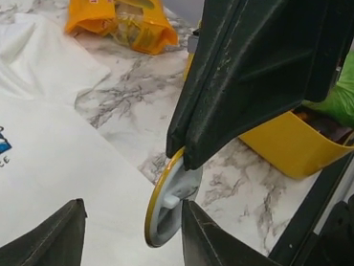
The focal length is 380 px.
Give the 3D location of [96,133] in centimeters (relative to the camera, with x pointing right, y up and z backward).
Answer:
(-12.0, -0.1, -55.5)

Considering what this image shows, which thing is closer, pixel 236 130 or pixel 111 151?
pixel 236 130

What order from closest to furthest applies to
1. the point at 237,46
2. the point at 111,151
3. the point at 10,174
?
the point at 237,46 → the point at 10,174 → the point at 111,151

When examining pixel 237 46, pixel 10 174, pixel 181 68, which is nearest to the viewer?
pixel 237 46

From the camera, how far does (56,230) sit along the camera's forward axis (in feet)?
0.34

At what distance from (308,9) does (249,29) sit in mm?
36

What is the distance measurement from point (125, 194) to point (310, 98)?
36.3 cm

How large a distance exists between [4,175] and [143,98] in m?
0.26

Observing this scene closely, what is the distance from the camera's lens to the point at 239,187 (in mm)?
586

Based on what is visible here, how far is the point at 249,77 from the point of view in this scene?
0.488 feet

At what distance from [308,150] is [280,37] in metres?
0.43

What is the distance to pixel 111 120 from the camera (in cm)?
58.4

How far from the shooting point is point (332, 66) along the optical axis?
0.17 meters

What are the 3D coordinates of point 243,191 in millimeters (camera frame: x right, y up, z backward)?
(102, -91, -582)

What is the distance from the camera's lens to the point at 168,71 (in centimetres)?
69.7

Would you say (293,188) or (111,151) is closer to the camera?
(111,151)

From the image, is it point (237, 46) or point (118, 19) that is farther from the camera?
point (118, 19)

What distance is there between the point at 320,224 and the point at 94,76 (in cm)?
43.6

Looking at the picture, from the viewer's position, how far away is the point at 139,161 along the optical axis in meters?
0.55

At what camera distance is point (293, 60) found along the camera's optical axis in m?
0.17

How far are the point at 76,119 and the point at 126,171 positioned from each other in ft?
0.38

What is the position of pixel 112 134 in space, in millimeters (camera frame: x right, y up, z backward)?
(-99, -3, -568)

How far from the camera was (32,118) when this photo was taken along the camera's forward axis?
534 millimetres
